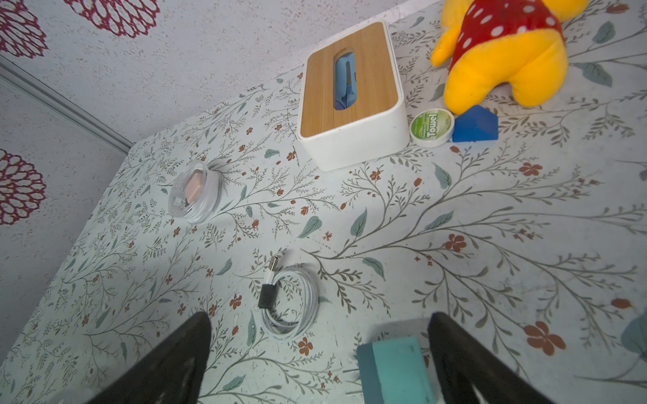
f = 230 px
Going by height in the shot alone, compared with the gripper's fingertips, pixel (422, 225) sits higher.
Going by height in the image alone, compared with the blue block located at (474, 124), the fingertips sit lower.
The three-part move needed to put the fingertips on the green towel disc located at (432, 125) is 124 millimeters to the right, 42 millimeters up and 200 millimeters forward.
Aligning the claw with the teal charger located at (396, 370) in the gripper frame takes 52 millimeters to the right and 83 millimeters down.
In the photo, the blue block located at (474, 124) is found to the right of the gripper.
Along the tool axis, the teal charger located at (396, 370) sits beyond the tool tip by 29 millimeters.
